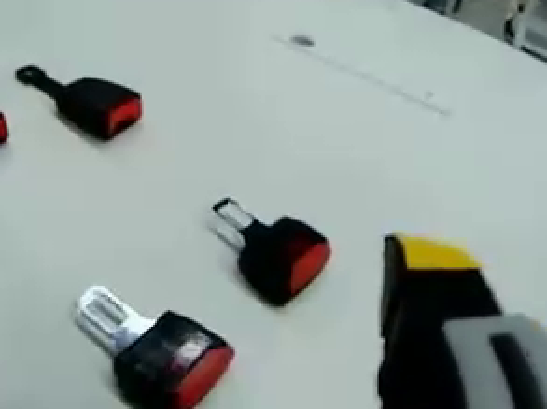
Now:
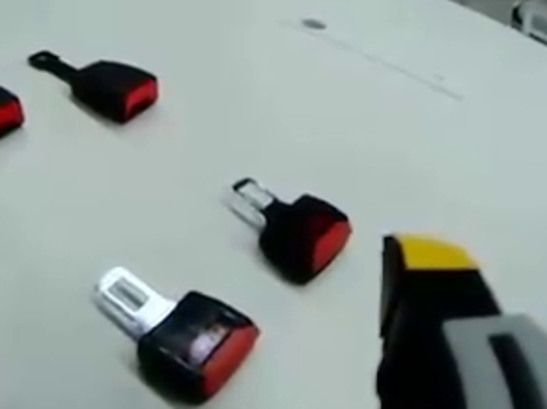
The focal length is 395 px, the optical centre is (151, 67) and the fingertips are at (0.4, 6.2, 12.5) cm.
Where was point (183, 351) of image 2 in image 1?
[159, 369]
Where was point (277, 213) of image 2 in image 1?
[256, 235]
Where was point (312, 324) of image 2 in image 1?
[289, 345]
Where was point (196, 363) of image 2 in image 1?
[172, 381]
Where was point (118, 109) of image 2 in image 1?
[102, 126]
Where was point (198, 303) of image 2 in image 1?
[174, 322]
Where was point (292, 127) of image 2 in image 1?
[275, 145]
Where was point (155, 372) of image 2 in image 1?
[131, 389]
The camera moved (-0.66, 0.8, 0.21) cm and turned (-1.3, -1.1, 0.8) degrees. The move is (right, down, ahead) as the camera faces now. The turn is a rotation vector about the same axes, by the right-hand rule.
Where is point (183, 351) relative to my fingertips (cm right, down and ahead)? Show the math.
In image 1: (159, 369)
Lens distortion: too large to triangulate
Depth by eye ≈ 14.3 cm
Right of the camera ≈ 1.4 cm
Down from the camera ≈ 12.8 cm
Offset = (right, down, depth) - fingertips = (1.4, 12.8, 14.3) - (0.4, 6.2, 12.5) = (1.0, 6.6, 1.8) cm
Would closing now pinch that exact spot? no
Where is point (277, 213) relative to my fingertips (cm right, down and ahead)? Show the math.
In image 1: (256, 235)
Lens distortion: noticeable, but triangulation still works here
With the camera's turn undone = (256, 235) rotated by (1.3, 1.1, -0.8) degrees = (265, 224)
Parallax in x = 265 - 277 = -12 px
Pixels from centre = 265 - 151 = 114 px
Depth = (focal length * move right - pixels from centre * move ahead) / parallax = (395 * (-0.66) - 114 * 0.21) / (-12) = (-260.7 - 23.94) / (-12) = -284.64 / (-12) = 23.7 cm
Right of the camera ≈ 8.3 cm
Down from the camera ≈ 9.7 cm
Offset = (right, down, depth) - fingertips = (8.3, 9.7, 23.7) - (0.4, 6.2, 12.5) = (7.9, 3.5, 11.2) cm
Would closing now pinch that exact spot? no
